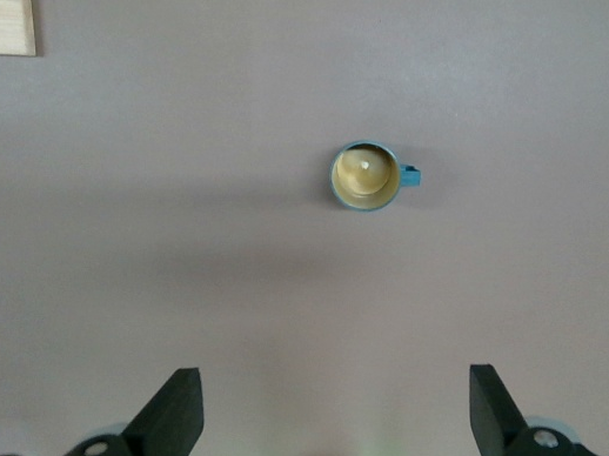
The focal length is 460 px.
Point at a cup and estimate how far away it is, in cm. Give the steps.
Location: (367, 174)
Opposite edges: (336, 155), (394, 197)
Span in pixels = √((394 - 336)² + (197 - 155)²) = 72 px
True span ≈ 9.5 cm
Distance from the camera = focal length × true span / span in pixels = 460 × 9.5 / 72 = 60.7 cm
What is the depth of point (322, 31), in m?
0.570
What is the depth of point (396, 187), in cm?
56.4
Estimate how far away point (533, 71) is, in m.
0.581
